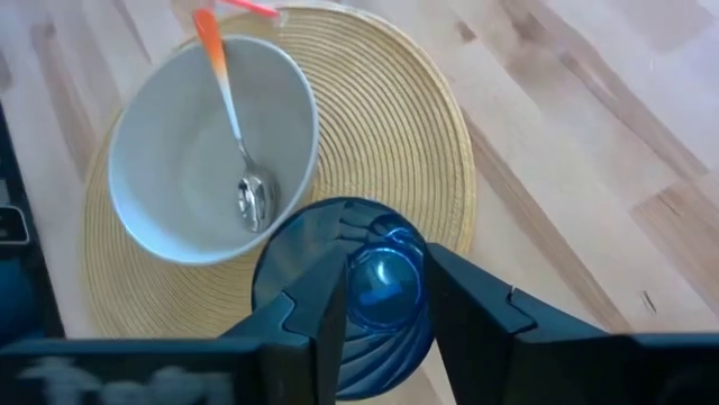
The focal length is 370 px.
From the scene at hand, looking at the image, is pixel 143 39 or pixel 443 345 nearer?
pixel 443 345

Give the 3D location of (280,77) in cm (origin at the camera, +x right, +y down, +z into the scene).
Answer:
(-5.8, -9.1, 27.2)

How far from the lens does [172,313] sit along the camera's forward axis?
0.31 metres

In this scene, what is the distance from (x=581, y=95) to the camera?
266mm

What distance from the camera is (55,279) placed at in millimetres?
348

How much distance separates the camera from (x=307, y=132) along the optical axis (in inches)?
11.25

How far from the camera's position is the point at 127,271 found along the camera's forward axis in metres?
0.33

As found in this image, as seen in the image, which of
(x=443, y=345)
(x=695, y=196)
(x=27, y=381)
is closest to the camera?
(x=27, y=381)

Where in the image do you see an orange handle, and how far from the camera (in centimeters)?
(230,113), 28.2 centimeters

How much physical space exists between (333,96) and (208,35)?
105 millimetres

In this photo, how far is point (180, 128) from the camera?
0.31 meters

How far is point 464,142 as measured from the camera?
0.899 feet

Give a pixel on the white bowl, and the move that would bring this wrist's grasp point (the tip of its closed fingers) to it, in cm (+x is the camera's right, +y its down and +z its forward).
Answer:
(169, 169), offset (-17.0, -4.5, 20.0)

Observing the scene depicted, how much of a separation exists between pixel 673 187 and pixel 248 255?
1.011 feet

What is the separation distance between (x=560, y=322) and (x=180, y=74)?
30.8 centimetres

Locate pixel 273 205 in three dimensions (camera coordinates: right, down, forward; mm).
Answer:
(-68, 4, 296)

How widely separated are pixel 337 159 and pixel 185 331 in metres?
0.19

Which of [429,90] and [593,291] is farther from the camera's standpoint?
[429,90]

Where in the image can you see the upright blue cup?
[376, 281]

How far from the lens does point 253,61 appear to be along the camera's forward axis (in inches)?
10.81
